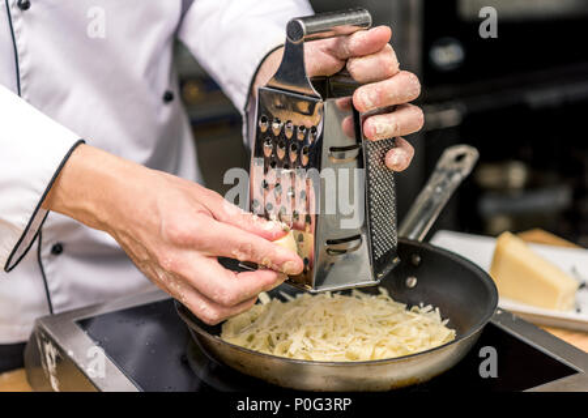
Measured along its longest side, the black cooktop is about 42 cm.
